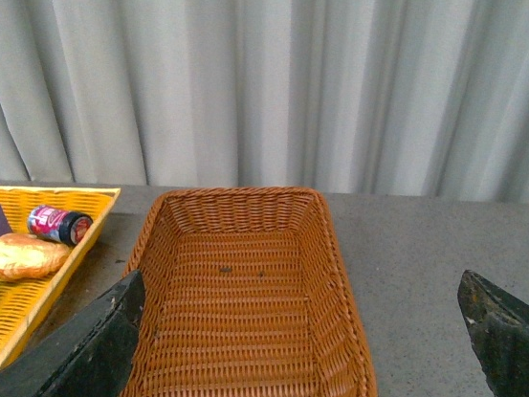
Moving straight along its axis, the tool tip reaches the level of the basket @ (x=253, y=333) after 20.3 cm.
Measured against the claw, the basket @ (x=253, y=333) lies left.
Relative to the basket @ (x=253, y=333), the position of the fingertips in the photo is higher.
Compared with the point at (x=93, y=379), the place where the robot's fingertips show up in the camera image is higher.
